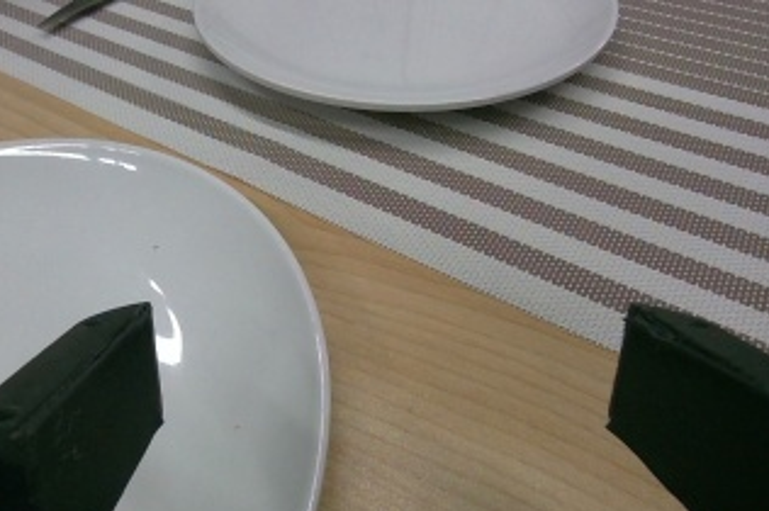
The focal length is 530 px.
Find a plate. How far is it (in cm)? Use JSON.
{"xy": [400, 54], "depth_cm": 24.6}
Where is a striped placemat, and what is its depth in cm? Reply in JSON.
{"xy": [650, 186], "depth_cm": 19.4}
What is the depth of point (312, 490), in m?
0.111
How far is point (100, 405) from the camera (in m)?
0.071
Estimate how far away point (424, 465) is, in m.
0.136
